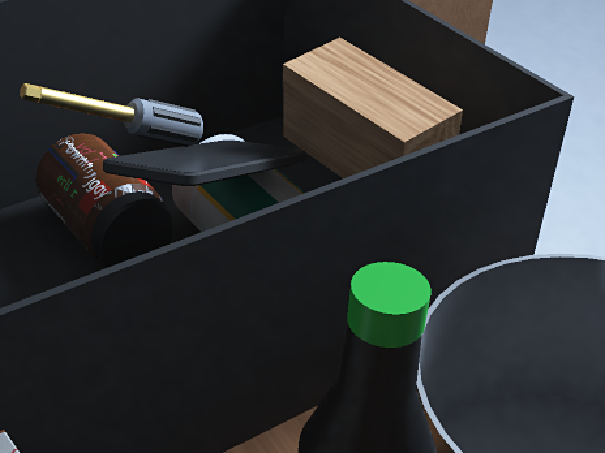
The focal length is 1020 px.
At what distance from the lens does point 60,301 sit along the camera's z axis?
18.31 inches

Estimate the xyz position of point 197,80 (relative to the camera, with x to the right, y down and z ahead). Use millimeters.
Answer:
(-86, -120, 833)

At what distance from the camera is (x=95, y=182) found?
70.7cm

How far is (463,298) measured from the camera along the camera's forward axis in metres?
0.58

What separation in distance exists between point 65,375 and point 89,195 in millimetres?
232

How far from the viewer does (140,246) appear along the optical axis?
28.00 inches

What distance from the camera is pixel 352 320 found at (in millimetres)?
385

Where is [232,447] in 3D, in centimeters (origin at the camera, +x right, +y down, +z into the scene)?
(-4.2, 13.4, 61.2)

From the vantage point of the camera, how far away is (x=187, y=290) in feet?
1.68

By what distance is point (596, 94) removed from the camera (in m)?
2.63

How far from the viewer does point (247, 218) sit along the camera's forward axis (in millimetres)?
514

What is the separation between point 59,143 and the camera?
0.75m

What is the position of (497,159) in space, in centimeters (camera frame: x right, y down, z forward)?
(11.6, -4.0, 61.5)
